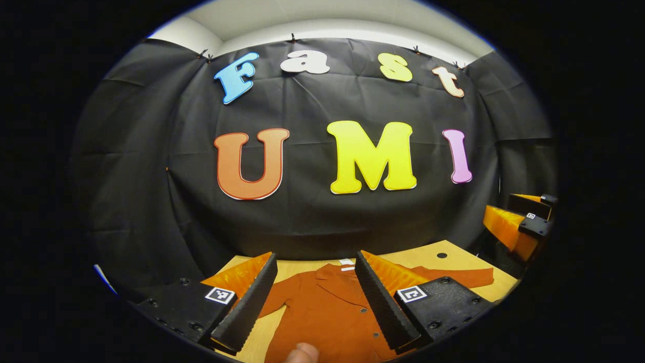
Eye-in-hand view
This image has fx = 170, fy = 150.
Between the surface at x=230, y=116 and the surface at x=403, y=282, which is at greater depth?
the surface at x=230, y=116
What's the straight distance from the surface at x=257, y=229 over to the surface at x=251, y=110?
approx. 511 millimetres
From where this photo was taken, how far away is the surface at x=251, y=129?
approx. 545 millimetres
